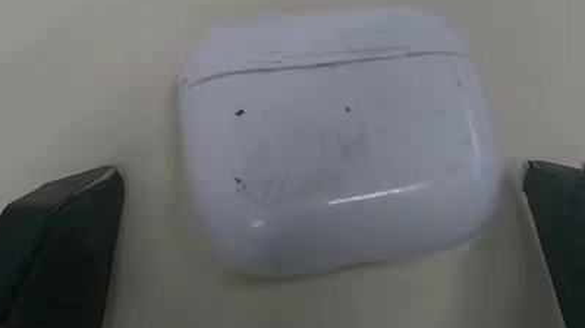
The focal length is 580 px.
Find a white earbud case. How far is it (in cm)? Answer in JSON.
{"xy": [339, 138], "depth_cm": 8.5}
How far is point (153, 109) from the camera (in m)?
0.108
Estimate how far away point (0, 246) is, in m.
0.068
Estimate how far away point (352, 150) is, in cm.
8.5
